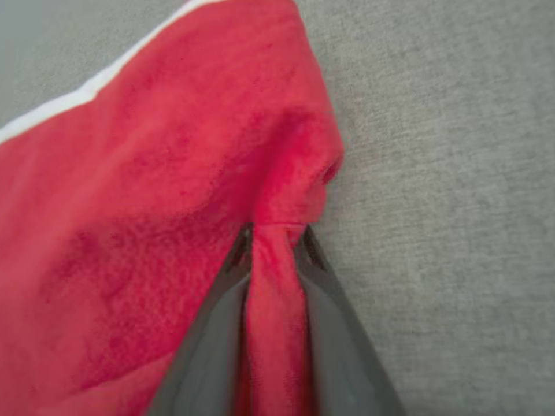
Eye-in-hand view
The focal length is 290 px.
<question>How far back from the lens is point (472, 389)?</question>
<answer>8.1 cm</answer>
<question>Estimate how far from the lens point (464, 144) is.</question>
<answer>9.7 cm</answer>
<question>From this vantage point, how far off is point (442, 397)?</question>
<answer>8.3 cm</answer>
